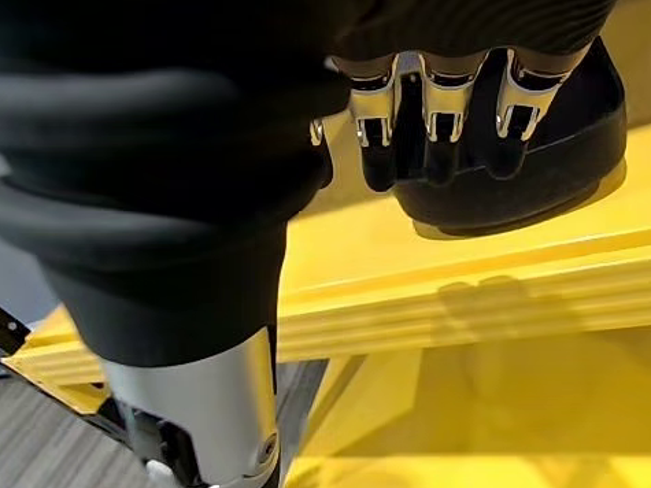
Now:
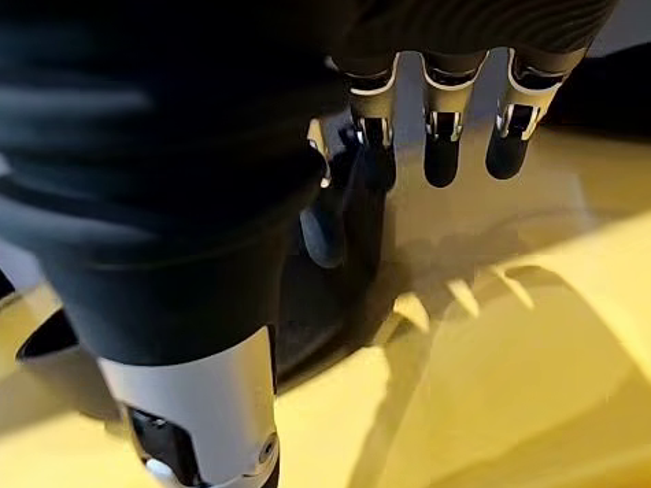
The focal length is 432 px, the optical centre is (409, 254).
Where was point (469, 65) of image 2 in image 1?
on the gripper
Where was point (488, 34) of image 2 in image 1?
on the gripper
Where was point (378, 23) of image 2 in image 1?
on the gripper
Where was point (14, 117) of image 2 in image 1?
on the gripper
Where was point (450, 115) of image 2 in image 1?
on the gripper
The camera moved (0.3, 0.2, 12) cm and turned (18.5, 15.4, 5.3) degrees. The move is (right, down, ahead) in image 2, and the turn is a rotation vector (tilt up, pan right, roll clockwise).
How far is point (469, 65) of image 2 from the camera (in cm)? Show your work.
In image 1: it moves with the camera, so can't triangulate
Estimated depth ≈ 13.0 cm
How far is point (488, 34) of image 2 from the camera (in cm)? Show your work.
In image 1: it moves with the camera, so can't triangulate
Estimated depth ≈ 7.8 cm
